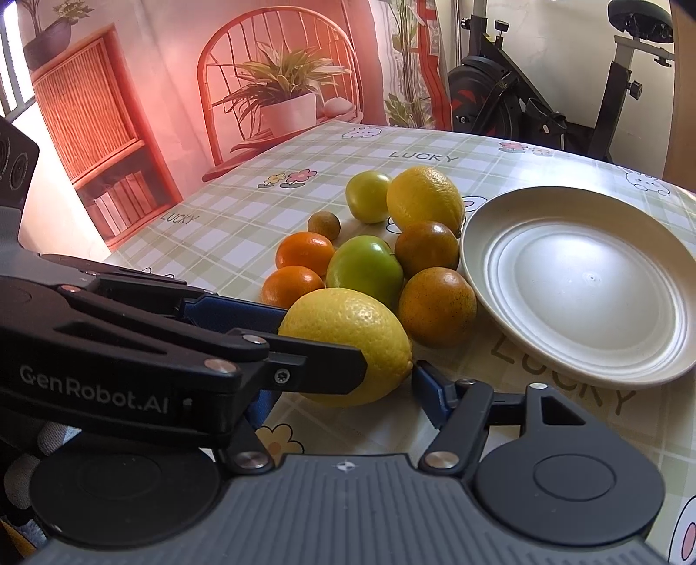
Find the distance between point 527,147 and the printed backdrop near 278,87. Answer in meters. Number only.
0.555
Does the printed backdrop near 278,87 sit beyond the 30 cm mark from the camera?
yes
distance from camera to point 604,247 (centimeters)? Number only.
19.4
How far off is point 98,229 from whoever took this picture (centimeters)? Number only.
56.2
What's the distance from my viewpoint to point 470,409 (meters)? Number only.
0.078
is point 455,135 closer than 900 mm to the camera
yes
